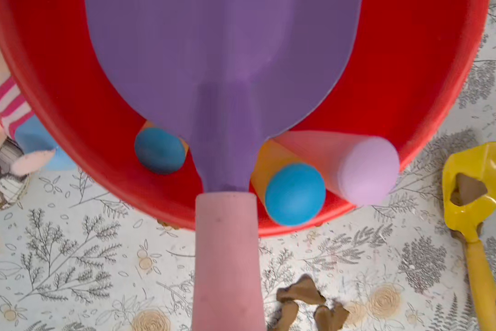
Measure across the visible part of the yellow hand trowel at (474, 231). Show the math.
Actual size ≈ 17.9 cm
Endpoints: (473, 148), (475, 312)
Size in the image = √((475 − 473)² + (312 − 148)²) = 164 px
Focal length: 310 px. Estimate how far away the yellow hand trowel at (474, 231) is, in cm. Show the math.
Distance = focal length × actual size / size in the image = 310 × 17.9 / 164 = 33.8 cm
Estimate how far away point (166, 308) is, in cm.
32.4
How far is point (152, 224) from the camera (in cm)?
30.9
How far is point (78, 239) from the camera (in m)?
0.30
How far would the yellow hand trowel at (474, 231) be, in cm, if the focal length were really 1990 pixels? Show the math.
Distance = focal length × actual size / size in the image = 1990 × 17.9 / 164 = 217.2 cm
